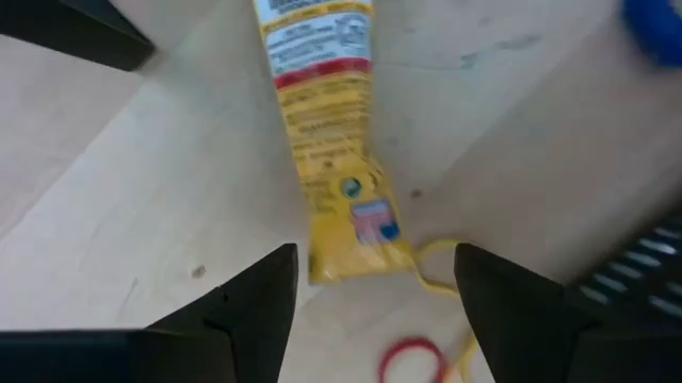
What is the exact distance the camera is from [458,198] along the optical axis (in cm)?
12.9

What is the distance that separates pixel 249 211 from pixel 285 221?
1.3 centimetres

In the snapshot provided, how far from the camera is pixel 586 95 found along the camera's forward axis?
0.124 m

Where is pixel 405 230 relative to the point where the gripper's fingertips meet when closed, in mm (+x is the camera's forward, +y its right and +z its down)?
(21, 13, -6)

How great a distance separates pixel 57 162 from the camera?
11.6 cm

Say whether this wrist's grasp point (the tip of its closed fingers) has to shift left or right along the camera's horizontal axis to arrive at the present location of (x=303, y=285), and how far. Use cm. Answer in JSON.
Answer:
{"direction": "left", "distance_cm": 2.6}

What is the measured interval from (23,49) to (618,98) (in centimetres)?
20.2

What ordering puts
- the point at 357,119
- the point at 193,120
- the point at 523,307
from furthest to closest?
the point at 193,120, the point at 357,119, the point at 523,307

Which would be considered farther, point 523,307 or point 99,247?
point 99,247

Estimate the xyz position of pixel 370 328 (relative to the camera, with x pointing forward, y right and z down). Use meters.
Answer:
(0.139, 0.011, 0.054)

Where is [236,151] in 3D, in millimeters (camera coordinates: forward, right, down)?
(120, -37, -15)

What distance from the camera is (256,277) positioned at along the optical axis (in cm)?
8.0

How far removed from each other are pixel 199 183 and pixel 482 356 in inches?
5.27

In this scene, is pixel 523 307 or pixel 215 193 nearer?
pixel 523 307

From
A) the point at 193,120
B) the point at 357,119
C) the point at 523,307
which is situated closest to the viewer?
the point at 523,307

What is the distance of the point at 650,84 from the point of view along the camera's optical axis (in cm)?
12.5

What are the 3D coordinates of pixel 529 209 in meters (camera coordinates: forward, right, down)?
(0.132, 0.071, 0.005)

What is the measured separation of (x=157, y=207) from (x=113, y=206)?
1.5 cm

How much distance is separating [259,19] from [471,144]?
8.2 centimetres

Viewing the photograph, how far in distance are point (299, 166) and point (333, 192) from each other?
0.013 meters

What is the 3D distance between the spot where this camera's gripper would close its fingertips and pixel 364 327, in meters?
0.045

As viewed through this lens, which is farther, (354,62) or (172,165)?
(172,165)

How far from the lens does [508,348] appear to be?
78 mm

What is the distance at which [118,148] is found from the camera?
0.382 feet

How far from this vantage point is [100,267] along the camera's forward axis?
4.93 inches

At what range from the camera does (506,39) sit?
0.118 metres

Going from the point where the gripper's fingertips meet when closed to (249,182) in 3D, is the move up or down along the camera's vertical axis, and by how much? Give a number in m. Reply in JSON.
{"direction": "up", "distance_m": 0.023}
